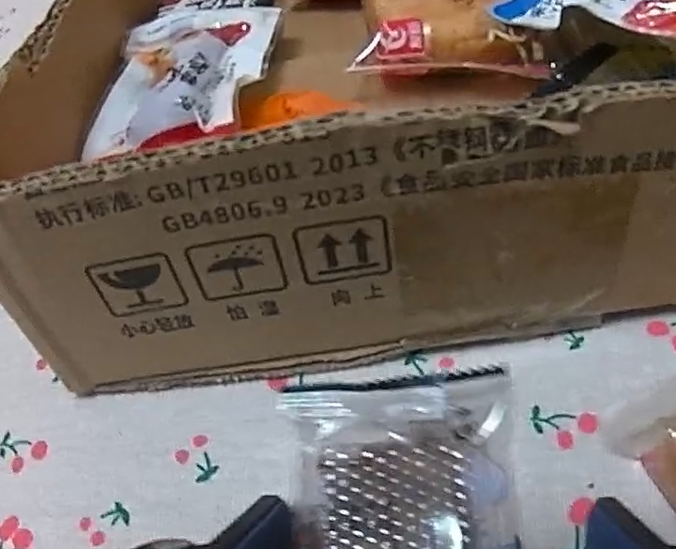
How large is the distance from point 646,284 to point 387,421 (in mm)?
76

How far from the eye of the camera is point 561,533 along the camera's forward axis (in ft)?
0.483

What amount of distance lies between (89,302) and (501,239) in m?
0.095

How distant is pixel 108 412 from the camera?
0.603 feet

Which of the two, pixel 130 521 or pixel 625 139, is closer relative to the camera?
pixel 625 139

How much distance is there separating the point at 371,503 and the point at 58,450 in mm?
91

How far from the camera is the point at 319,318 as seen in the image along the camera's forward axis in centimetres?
16.9

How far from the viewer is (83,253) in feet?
0.473

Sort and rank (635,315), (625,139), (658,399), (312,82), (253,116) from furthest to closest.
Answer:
(312,82) → (253,116) → (635,315) → (658,399) → (625,139)

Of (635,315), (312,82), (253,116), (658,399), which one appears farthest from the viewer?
(312,82)

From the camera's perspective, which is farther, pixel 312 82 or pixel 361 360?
pixel 312 82

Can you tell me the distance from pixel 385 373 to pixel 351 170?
0.066 metres

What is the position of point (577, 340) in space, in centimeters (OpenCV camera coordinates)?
(6.5, 1.7, 18.2)

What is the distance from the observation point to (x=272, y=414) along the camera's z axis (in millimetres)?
178

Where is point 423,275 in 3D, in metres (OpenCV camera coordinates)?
(0.020, 0.000, 0.160)

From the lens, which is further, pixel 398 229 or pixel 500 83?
pixel 500 83

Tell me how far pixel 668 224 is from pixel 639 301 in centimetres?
3.0

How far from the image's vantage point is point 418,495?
14.4 cm

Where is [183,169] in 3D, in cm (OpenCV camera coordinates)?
(-3.0, -2.0, 13.0)

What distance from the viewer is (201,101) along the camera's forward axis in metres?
0.205

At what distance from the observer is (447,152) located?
0.437 feet

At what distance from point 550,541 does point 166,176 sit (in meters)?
0.115

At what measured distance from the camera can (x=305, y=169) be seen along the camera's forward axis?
132 mm
